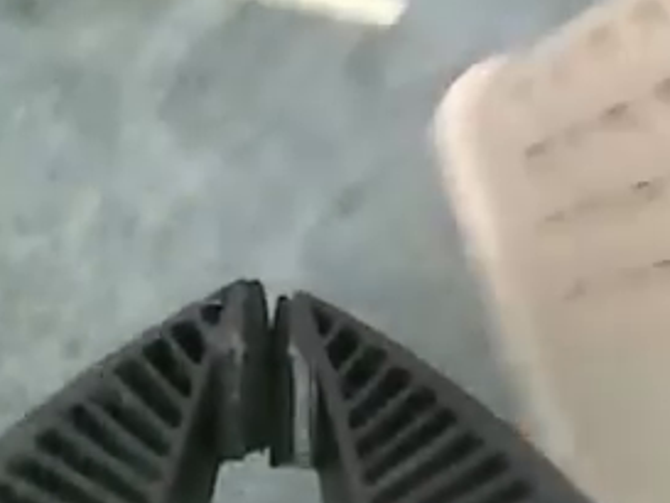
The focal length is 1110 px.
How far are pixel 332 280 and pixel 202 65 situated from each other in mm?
60

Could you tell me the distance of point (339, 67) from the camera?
27.5 centimetres

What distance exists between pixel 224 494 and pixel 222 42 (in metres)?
0.10

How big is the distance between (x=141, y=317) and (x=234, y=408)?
0.419ft

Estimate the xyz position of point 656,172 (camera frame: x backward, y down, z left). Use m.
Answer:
(-0.198, -0.014, -0.057)

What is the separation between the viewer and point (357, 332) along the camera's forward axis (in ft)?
0.41

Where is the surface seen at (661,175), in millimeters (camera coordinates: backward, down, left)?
(-197, -13, -58)

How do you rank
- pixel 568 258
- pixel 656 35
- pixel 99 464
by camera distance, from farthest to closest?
1. pixel 568 258
2. pixel 656 35
3. pixel 99 464

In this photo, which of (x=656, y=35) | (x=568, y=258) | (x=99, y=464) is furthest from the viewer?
(x=568, y=258)

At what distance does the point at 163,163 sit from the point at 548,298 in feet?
0.30

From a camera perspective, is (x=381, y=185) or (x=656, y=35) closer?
(x=656, y=35)

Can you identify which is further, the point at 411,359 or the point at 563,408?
the point at 563,408

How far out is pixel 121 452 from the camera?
0.11 meters

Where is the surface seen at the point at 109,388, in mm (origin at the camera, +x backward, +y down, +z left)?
(-112, 13, 22)

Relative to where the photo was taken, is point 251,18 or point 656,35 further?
point 251,18

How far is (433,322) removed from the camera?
0.886 ft

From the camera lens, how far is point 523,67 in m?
0.23

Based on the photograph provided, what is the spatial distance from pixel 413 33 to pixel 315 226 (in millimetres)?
61

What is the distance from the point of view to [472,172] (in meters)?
0.27

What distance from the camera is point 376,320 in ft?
0.87

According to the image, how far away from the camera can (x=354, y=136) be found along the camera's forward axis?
0.27 meters

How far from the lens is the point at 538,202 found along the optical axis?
0.792 feet
